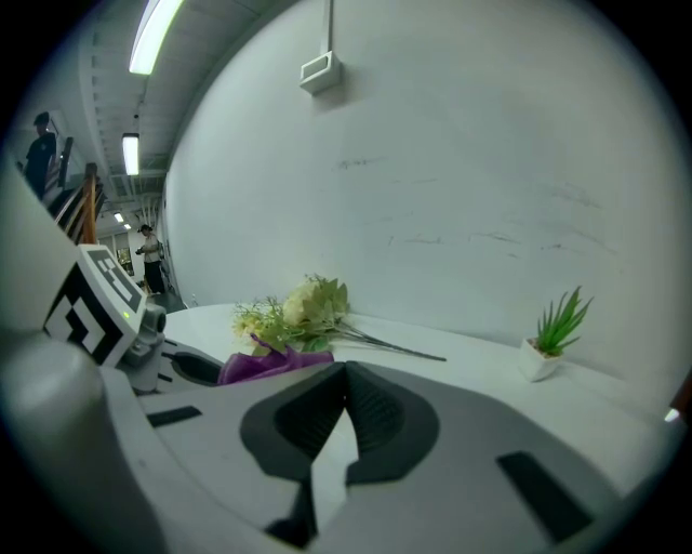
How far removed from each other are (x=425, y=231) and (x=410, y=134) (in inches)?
6.74

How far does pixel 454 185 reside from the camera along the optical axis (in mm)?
209

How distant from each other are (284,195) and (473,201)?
40.2 centimetres

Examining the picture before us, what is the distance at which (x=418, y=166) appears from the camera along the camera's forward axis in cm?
22.6

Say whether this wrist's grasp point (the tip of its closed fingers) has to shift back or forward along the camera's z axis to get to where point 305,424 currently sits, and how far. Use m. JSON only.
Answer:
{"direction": "back", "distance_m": 0.048}

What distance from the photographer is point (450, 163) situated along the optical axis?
201mm

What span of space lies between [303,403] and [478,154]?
0.352 m

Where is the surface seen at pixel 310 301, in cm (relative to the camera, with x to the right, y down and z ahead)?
(-6.0, 3.6, 26.0)

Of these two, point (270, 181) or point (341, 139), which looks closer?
point (341, 139)

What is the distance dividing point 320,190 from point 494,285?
1.229ft

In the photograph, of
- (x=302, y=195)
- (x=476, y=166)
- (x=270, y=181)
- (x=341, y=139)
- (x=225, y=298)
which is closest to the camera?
(x=476, y=166)

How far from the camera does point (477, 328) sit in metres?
0.240

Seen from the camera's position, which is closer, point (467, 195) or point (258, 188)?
point (467, 195)

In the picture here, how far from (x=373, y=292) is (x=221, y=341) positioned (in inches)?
12.33

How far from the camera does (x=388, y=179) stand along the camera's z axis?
255mm

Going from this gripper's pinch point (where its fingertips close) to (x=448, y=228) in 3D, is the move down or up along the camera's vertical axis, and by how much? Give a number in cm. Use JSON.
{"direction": "up", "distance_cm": 13.4}

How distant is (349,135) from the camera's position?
10.26 inches

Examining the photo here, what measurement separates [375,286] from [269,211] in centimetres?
35.2

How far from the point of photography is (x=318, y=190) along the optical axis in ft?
1.067

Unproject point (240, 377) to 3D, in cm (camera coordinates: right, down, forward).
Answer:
(-10.0, 9.2, 12.4)

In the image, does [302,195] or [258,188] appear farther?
[258,188]

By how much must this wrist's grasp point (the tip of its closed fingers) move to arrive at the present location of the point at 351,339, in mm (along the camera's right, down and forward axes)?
(14, 49, 161)

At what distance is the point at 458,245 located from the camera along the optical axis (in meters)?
0.230

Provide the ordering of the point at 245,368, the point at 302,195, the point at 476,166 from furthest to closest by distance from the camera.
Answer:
the point at 302,195 → the point at 476,166 → the point at 245,368

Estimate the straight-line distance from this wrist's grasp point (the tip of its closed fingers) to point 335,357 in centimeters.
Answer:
13.9

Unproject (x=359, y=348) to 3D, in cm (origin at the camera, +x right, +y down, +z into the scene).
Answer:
(1.9, 11.0, 24.5)

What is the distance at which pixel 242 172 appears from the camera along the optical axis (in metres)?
0.438
